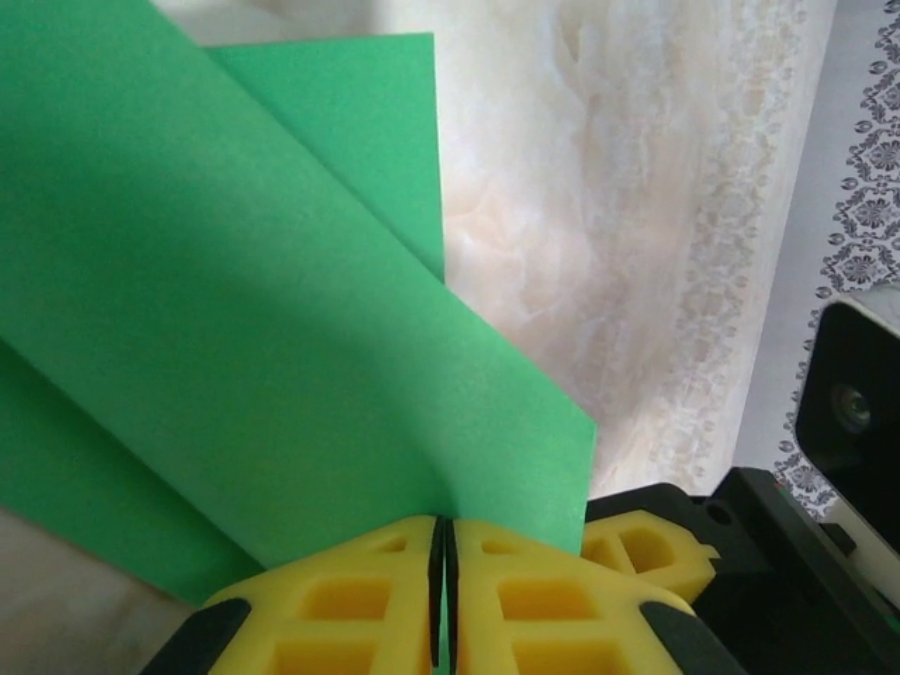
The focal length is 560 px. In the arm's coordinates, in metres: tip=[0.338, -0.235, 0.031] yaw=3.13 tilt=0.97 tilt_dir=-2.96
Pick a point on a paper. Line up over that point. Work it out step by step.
Paper: at (255, 322)
Spot straight below the gripper: (372, 511)
Gap right in the image ≈ -0.025 m
Gap up in the image ≈ 0.043 m
Image right, in the arm's axes = (cos(yaw), sin(yaw)) = (cos(3.13), sin(3.13)) = (-1.000, 0.012)
Image up, in the arm's axes = (-sin(yaw), cos(yaw)) = (-0.012, -1.000)
Move = gap right × image right + gap up × image up = -0.025 × (-1.000, 0.012) + 0.043 × (-0.012, -1.000) = (0.024, -0.043) m
Goal = tip + move = (0.338, -0.235) + (0.024, -0.043) = (0.362, -0.278) m
Length of the move = √(0.024² + (-0.043)²) = 0.049 m
Lined up already (within 0.02 m)? 0.049 ≥ 0.02, so no
